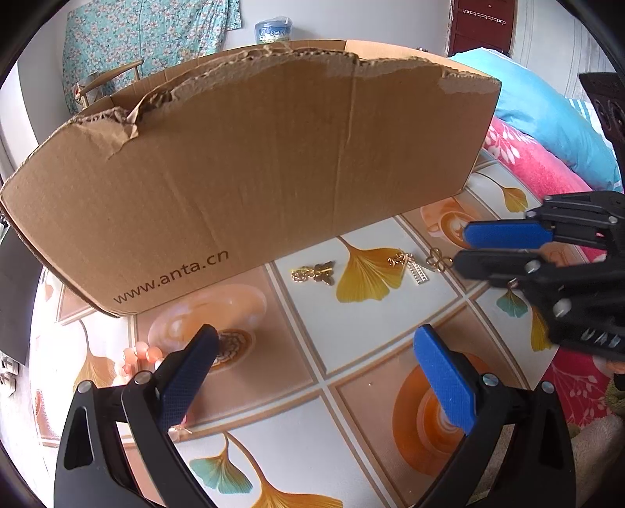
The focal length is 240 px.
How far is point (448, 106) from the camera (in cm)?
9.6
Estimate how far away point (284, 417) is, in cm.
8.9
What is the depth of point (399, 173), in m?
0.125
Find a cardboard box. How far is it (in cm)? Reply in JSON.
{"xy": [252, 156], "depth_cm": 8.2}
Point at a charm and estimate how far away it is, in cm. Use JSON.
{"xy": [320, 272], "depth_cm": 13.4}
